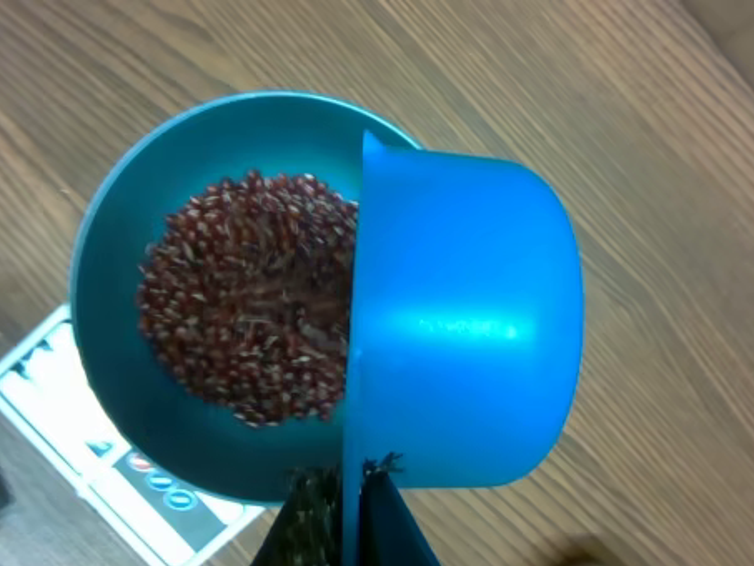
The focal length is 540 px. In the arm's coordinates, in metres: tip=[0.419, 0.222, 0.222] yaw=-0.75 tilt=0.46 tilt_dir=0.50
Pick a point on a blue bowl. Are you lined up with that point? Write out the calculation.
Blue bowl: at (275, 132)
Going straight down, the gripper lands at: (305, 371)
Offset right in the picture ~ -0.016 m
Offset up in the picture ~ 0.111 m
Picture right, in the arm's axes = (cos(yaw), sin(yaw)) = (cos(-0.75), sin(-0.75)) = (0.732, -0.682)
Picture up, in the arm's axes = (-sin(yaw), cos(yaw)) = (0.682, 0.732)
Move = offset right * picture right + offset up * picture up = -0.016 * (0.732, -0.682) + 0.111 * (0.682, 0.732) = (0.064, 0.092) m
Target = tip + move = (0.419, 0.222) + (0.064, 0.092) = (0.483, 0.314) m
Length of the move = sqrt(0.064**2 + 0.092**2) = 0.112 m
Lined up (within 0.02 m)? 0.112 >= 0.02, so no
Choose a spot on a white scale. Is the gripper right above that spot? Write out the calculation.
White scale: at (175, 523)
Going straight down, the gripper lands at: (305, 371)
Offset right in the picture ~ -0.067 m
Offset up in the picture ~ -0.086 m
Picture right, in the arm's axes = (cos(yaw), sin(yaw)) = (cos(-0.75), sin(-0.75)) = (0.732, -0.682)
Picture up, in the arm's axes = (-sin(yaw), cos(yaw)) = (0.682, 0.732)
Move = offset right * picture right + offset up * picture up = -0.067 * (0.732, -0.682) + (-0.086) * (0.682, 0.732) = (-0.108, -0.017) m
Target = tip + move = (0.419, 0.222) + (-0.108, -0.017) = (0.311, 0.205) m
Length of the move = sqrt((-0.108)**2 + (-0.017)**2) = 0.109 m
Lined up (within 0.02 m)? 0.109 >= 0.02, so no
